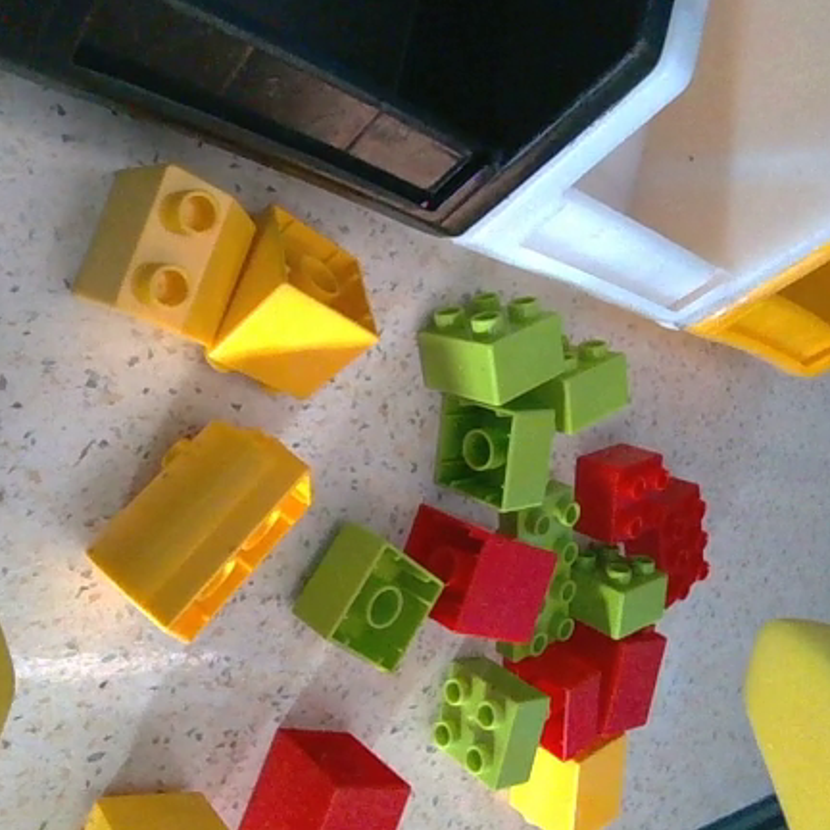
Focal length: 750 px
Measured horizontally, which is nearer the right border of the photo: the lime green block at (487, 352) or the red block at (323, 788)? the lime green block
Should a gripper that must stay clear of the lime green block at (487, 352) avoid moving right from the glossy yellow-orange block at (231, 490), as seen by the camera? yes
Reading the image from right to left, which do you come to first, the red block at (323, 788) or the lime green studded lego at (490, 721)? the lime green studded lego
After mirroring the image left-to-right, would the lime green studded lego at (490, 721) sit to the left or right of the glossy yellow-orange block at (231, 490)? left
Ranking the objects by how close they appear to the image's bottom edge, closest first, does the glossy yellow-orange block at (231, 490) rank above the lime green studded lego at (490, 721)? no
